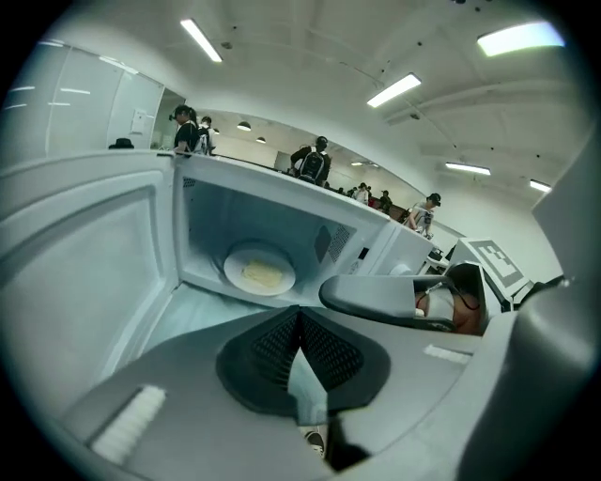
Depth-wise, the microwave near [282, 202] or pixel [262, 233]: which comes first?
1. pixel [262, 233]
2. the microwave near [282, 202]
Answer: 2. the microwave near [282, 202]
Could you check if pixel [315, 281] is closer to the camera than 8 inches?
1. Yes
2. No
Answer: 2. No
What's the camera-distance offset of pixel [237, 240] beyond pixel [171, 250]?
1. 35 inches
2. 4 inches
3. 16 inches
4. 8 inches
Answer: 4. 8 inches
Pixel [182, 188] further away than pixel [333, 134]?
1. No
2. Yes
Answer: 1. No
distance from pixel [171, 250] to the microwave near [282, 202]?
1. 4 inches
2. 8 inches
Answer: 2. 8 inches
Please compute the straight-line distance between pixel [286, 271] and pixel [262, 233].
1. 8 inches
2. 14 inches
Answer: 1. 8 inches
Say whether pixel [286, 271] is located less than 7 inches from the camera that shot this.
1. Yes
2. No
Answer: 2. No
